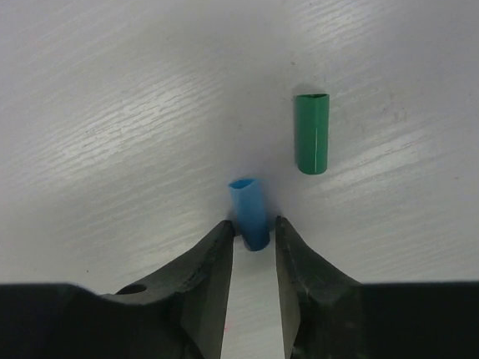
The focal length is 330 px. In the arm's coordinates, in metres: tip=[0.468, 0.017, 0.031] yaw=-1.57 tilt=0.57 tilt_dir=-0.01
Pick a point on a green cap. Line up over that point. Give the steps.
Green cap: at (310, 106)
Spot straight below the gripper: (253, 226)
Gap right in the picture ~ 0.023 m
Gap up in the picture ~ 0.054 m
Picture right, in the arm's axes = (cos(yaw), sin(yaw)) = (cos(-1.57), sin(-1.57)) = (0.001, -1.000)
Picture up, in the arm's axes = (-sin(yaw), cos(yaw)) = (1.000, 0.001)
Move = gap right * picture right + gap up * picture up = 0.023 * (0.001, -1.000) + 0.054 * (1.000, 0.001) = (0.054, -0.023) m
Target = tip + move = (0.468, 0.017) + (0.054, -0.023) = (0.522, -0.006) m
Length of the move = sqrt(0.054**2 + (-0.023)**2) = 0.059 m
Lined up already (within 0.02 m)? 0.059 >= 0.02, so no
